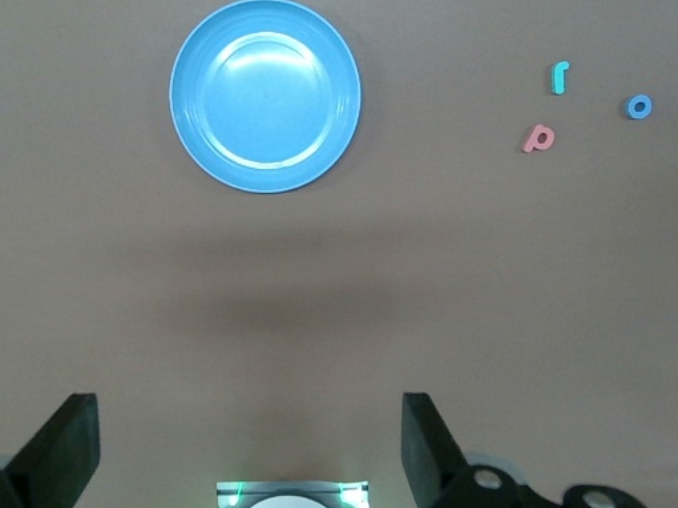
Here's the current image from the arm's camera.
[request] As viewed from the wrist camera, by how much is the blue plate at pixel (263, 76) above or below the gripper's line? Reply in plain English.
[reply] It's 6.6 inches up.
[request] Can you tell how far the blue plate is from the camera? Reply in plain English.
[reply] Approximately 21.5 inches.
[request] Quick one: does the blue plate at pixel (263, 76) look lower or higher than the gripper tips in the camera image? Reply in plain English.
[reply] The blue plate at pixel (263, 76) is higher in the camera image.
